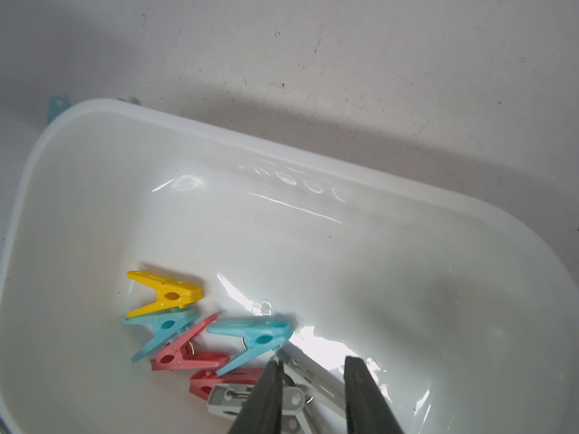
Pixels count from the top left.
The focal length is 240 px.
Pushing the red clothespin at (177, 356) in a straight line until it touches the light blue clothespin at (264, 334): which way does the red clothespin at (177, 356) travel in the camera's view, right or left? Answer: right
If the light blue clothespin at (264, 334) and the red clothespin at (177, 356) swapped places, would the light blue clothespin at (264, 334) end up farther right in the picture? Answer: no
